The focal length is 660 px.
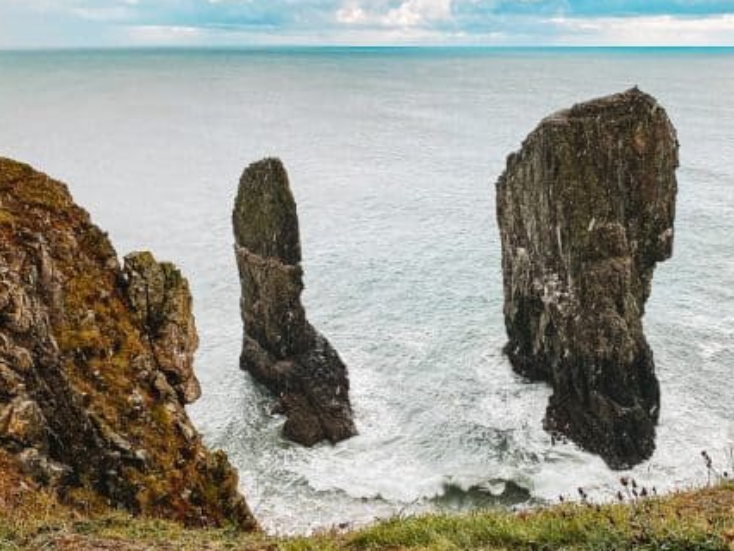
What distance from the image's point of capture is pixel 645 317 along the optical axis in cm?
4608

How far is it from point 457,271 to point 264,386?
858 inches

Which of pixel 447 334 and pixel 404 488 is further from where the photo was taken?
pixel 447 334

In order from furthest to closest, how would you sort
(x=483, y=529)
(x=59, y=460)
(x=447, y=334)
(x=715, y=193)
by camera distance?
(x=715, y=193) → (x=447, y=334) → (x=59, y=460) → (x=483, y=529)

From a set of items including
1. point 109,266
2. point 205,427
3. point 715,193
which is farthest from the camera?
point 715,193

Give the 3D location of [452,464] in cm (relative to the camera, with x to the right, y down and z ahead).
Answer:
(448, 973, 3418)

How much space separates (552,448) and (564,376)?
426 cm

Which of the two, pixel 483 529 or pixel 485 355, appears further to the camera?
pixel 485 355

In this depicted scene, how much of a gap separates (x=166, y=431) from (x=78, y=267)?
4.70 m

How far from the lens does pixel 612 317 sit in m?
34.4

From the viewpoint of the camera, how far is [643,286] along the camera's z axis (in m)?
38.4

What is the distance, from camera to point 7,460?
12227 mm

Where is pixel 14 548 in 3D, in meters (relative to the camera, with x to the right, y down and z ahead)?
(-4.64, 3.64, 9.58)

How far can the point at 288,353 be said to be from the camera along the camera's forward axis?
136 feet

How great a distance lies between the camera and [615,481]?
105 feet

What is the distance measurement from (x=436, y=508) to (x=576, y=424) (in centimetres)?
1018

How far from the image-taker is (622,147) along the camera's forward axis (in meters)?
35.2

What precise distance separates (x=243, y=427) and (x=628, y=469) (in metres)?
21.0

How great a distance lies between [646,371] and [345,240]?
36.0 metres

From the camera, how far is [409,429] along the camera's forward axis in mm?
37493

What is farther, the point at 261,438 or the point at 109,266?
the point at 261,438

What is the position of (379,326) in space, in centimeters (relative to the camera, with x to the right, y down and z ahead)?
(109, 372, 4902)

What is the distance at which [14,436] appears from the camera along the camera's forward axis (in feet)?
41.7
